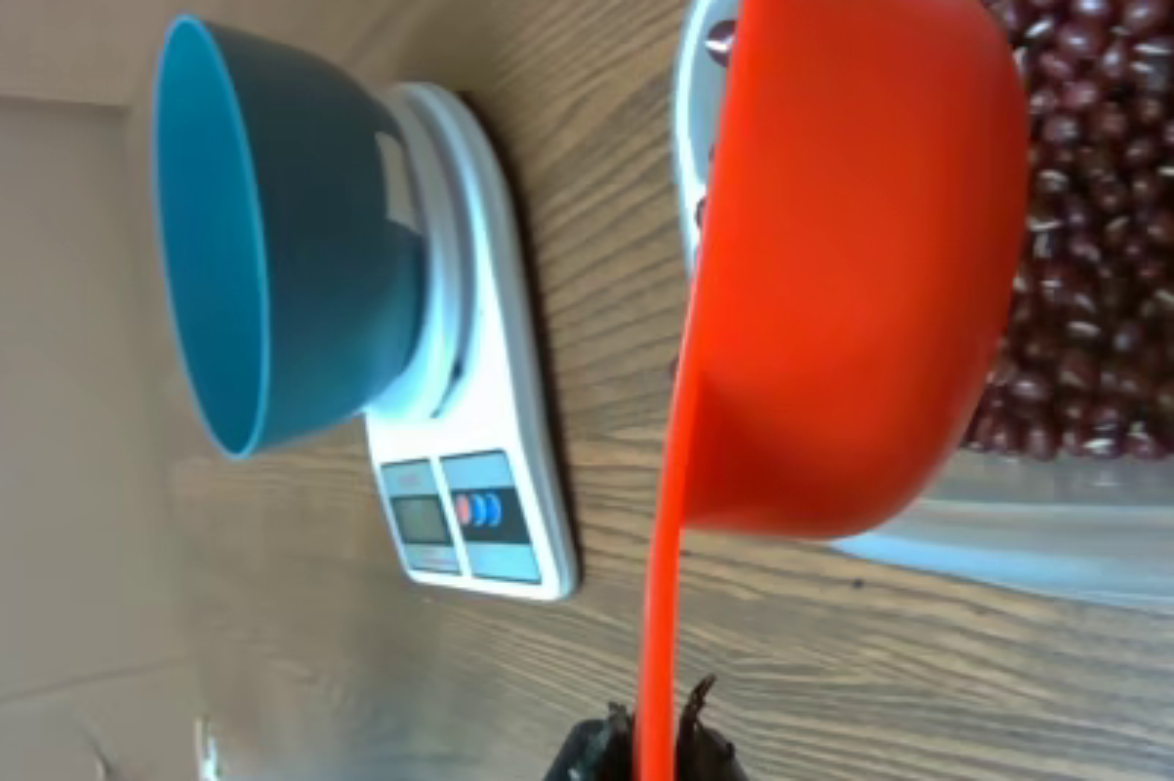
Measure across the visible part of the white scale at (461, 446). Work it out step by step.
Real size ≈ 21.2 cm
Edge pixels: (398, 86), (488, 593)
Apparent size = √((488 - 398)² + (593 - 86)²) = 515 px
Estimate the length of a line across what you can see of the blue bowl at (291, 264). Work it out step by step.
Real size ≈ 13.9 cm
Edge pixels: (256, 36), (321, 428)
Apparent size = √((321 - 256)² + (428 - 36)²) = 397 px
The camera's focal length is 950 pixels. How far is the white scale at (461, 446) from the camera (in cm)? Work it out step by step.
Depth = focal length · real size / apparent size = 950 · 21.2 / 515 = 39.1 cm
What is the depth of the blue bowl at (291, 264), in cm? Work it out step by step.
Depth = focal length · real size / apparent size = 950 · 13.9 / 397 = 33.3 cm
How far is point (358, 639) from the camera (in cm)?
61.0
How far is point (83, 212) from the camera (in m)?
1.01
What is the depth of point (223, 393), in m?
0.42
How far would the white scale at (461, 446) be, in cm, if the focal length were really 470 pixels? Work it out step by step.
Depth = focal length · real size / apparent size = 470 · 21.2 / 515 = 19.3 cm
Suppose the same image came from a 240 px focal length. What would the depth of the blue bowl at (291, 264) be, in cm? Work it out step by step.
Depth = focal length · real size / apparent size = 240 · 13.9 / 397 = 8.4 cm
